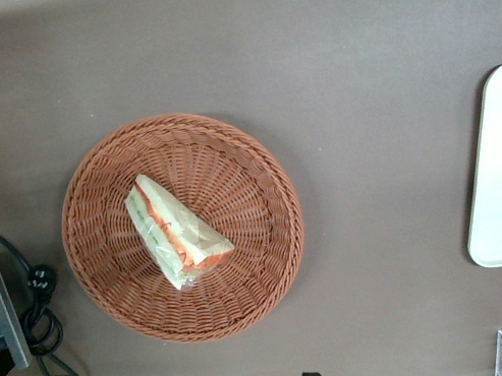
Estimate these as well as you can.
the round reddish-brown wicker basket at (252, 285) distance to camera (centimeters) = 53.3
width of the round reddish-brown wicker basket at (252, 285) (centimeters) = 29.1
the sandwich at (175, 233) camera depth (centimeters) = 46.0
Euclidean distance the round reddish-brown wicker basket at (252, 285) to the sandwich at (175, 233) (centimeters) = 13.6
